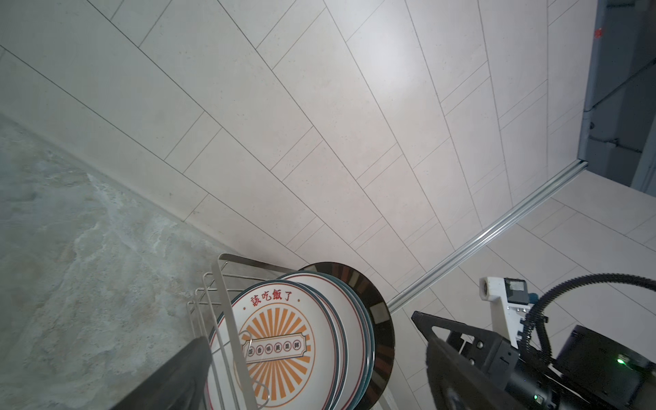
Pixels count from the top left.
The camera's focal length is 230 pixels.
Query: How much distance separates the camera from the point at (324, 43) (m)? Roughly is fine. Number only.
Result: 0.41
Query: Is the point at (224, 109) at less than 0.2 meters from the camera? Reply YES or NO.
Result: NO
